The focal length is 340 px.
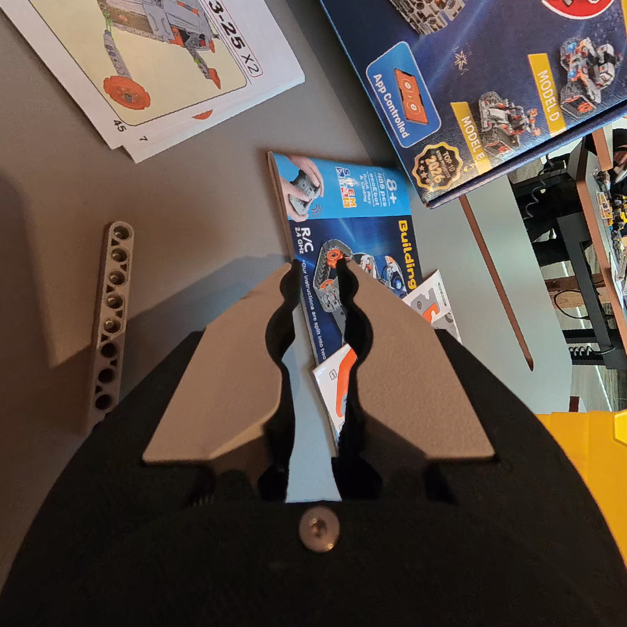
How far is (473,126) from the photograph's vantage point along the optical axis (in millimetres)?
197

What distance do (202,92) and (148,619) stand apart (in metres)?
0.175

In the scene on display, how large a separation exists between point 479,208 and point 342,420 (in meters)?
0.304

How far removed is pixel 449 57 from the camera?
0.180 metres

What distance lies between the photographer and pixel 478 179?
21.5cm

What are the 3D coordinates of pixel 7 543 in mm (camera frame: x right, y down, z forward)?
(-83, 63, 101)

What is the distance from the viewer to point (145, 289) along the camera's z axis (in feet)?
0.423

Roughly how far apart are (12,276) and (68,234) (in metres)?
0.020

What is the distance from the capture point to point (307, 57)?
200 mm

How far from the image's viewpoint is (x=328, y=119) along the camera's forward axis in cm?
20.8

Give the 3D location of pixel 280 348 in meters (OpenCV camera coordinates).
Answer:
(-0.010, 0.011, 0.108)

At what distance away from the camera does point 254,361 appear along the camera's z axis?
86 millimetres

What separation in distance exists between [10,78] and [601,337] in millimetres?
2190

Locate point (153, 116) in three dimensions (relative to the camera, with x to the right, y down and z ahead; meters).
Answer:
(-0.064, -0.080, 0.134)

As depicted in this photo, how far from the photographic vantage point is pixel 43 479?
4.19 inches

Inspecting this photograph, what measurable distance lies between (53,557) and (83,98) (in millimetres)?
136

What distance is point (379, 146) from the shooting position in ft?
0.799

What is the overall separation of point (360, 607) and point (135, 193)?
139mm
